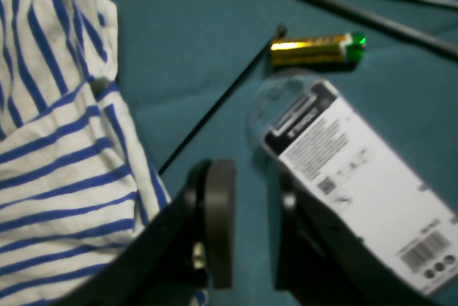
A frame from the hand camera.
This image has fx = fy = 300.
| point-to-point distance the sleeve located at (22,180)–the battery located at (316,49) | 8.1 inches |
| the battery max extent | 1.9 inches |
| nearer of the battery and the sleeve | the battery |
